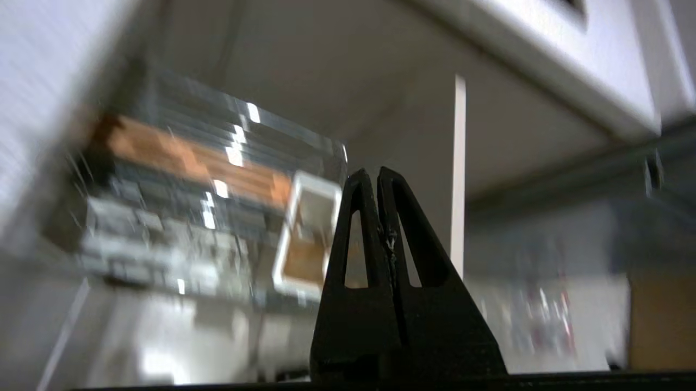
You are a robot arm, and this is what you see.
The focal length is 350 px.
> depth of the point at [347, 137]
approximately 70.0 centimetres
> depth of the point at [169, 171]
approximately 46.0 centimetres
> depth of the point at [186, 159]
approximately 47.2 centimetres
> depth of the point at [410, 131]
approximately 51.8 centimetres
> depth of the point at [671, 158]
approximately 58.5 centimetres
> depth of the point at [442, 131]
approximately 44.9 centimetres
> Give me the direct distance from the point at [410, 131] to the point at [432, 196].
approximately 14.2 centimetres
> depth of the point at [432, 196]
approximately 41.6 centimetres
